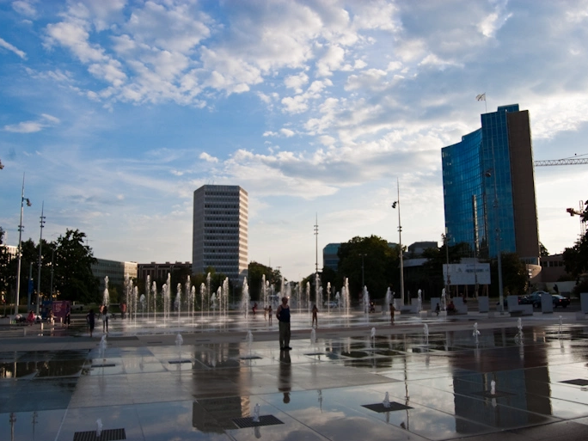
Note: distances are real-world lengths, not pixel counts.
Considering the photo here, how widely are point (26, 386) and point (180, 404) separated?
426 cm

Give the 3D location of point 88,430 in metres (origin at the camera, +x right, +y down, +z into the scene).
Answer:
(-2.88, 2.94, 7.56)

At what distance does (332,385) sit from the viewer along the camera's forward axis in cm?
1078

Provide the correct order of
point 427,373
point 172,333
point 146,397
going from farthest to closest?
point 172,333
point 427,373
point 146,397

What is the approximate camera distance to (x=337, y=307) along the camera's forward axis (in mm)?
78365

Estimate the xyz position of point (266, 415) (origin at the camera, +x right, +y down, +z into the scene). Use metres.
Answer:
(-0.43, 3.02, 8.27)

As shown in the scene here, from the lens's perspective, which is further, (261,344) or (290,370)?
(261,344)

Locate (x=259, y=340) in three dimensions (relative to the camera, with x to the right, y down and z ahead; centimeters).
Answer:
(-140, 485, 2156)

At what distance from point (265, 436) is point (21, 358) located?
12540 millimetres

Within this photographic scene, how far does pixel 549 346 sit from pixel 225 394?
1205 centimetres

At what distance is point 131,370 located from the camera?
13407 millimetres

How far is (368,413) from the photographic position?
8247 millimetres

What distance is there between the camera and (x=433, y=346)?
1829 cm

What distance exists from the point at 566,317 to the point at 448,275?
39.9 metres

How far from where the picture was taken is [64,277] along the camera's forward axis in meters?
75.5

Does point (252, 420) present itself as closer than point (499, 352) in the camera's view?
Yes

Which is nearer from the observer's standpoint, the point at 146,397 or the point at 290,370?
the point at 146,397

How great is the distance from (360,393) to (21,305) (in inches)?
3197

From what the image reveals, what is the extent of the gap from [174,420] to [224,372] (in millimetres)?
4832

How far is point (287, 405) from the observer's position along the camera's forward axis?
9013mm

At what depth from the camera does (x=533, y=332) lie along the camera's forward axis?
2342cm

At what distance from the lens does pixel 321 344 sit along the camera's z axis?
19558mm

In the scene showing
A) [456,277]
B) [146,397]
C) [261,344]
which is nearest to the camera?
[146,397]
